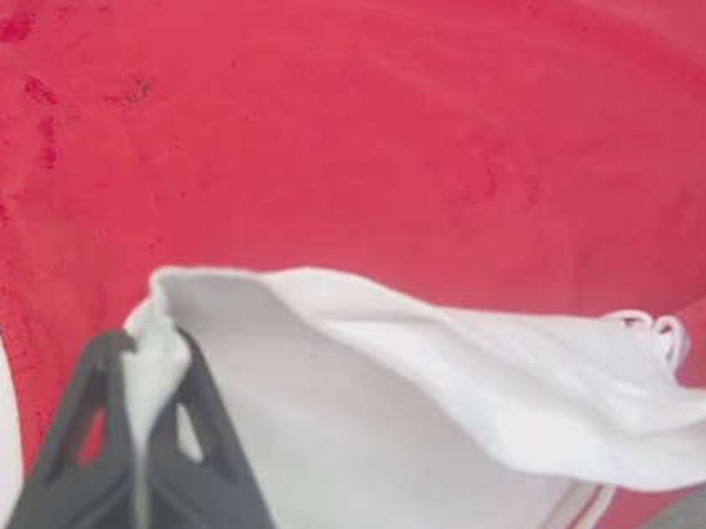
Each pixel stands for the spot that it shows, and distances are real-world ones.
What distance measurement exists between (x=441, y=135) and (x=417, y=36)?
0.062 meters

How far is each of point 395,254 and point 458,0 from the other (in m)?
0.161

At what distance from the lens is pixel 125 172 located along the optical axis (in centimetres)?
25.2

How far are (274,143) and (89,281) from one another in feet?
0.292

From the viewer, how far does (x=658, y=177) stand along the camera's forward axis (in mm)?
336

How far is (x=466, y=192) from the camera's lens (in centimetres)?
29.5

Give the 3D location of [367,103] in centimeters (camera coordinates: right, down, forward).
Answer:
(0.4, -5.9, 31.0)

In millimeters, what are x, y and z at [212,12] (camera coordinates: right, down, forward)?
(-54, -98, 319)

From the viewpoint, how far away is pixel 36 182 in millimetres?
236

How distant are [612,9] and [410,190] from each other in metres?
0.179

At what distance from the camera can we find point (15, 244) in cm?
22.0

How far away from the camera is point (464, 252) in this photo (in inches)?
10.92

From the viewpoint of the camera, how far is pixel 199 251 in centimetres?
24.2

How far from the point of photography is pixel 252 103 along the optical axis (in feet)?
0.956

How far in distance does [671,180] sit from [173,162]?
0.189 metres

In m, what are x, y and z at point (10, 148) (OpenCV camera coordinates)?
(-0.104, -0.036, 0.240)

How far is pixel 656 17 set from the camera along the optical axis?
41.7 cm

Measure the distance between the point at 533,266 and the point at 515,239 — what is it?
0.011 m
